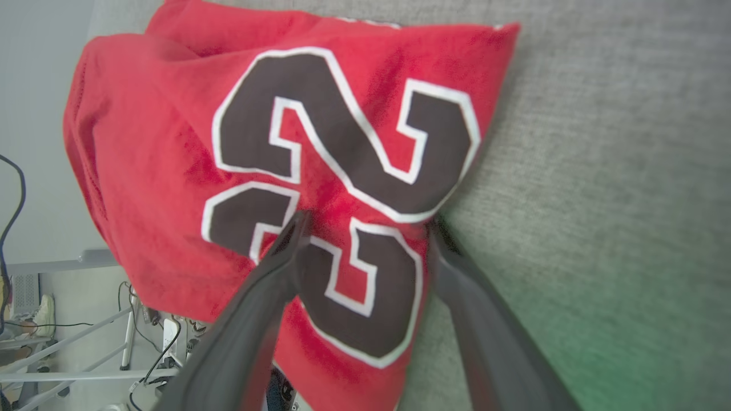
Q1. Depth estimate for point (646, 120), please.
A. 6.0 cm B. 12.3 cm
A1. A.

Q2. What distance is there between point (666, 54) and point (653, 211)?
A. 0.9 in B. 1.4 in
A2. B.

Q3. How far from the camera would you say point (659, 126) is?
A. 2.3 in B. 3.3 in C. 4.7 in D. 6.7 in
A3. A.

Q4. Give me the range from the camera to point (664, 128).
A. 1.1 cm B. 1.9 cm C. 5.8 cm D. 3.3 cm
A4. C.

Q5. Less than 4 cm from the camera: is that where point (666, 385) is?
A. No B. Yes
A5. A.

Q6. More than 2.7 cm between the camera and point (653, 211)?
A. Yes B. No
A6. A.

